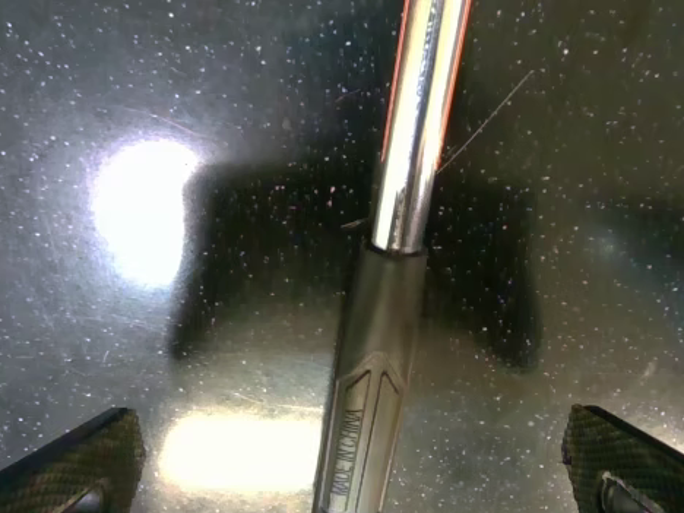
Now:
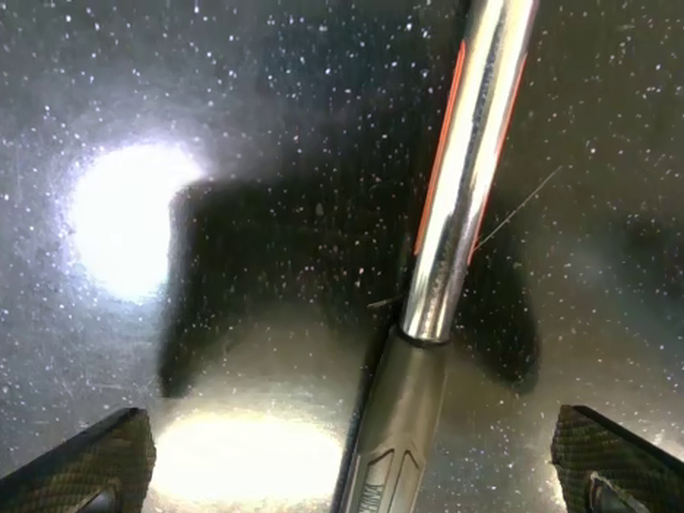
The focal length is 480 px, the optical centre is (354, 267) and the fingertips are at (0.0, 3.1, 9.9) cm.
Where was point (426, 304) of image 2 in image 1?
[394, 212]
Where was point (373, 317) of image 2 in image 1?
[348, 240]
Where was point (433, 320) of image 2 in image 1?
[402, 229]
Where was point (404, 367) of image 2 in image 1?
[376, 281]
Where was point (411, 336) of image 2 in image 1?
[381, 248]
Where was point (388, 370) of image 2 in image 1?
[360, 287]
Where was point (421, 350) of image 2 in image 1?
[392, 261]
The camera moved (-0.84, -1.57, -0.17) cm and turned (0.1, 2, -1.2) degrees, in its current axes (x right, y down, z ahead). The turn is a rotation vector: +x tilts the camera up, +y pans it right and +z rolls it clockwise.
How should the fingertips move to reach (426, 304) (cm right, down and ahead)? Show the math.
In image 1: (394, 212)
Lens distortion: small
Corrected for the turn = (394, 212) rotated by (-0.1, -2, 1.2) degrees = (378, 214)
Shift in y = 214 − 304 = -90 px
Pixels from centre = 214 − 267 = -53 px
Depth = (focal length × move down − pixels from centre × move ahead) / shift = (480 × (-1.57) − (-53) × (-0.17)) / (-90) = (-753.6 − 9.01) / (-90) = -762.61 / (-90) = 8.5 cm
Right of the camera = (x − centre x) × depth / focal length = (426 − 354) × 8.5 / 480 = 1.3 cm
Down from the camera = (y − centre y) × depth / focal length = (304 − 267) × 8.5 / 480 = 0.7 cm
From the fingertips = (right, down, depth) − fingertips = (1.3, 0.7, 8.5) − (0.0, 3.1, 9.9) = (1.3, -2.4, -1.4) cm
Between the fingers? no
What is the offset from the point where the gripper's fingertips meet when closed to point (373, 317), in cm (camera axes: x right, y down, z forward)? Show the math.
In image 1: (348, 240)
Lens distortion: small
Corrected for the turn = (348, 240) rotated by (-0.1, -2, 1.2) degrees = (332, 241)
Shift in y = 241 − 317 = -76 px
Pixels from centre = 241 − 267 = -26 px
Depth = (focal length × move down − pixels from centre × move ahead) / shift = (480 × (-1.57) − (-26) × (-0.17)) / (-76) = (-753.6 − 4.42) / (-76) = -758.02 / (-76) = 10.0 cm
Right of the camera = (x − centre x) × depth / focal length = (373 − 354) × 10.0 / 480 = 0.4 cm
Down from the camera = (y − centre y) × depth / focal length = (317 − 267) × 10.0 / 480 = 1.0 cm
From the fingertips = (right, down, depth) − fingertips = (0.4, 1.0, 10.0) − (0.0, 3.1, 9.9) = (0.4, -2.1, 0.1) cm
Between the fingers? maybe
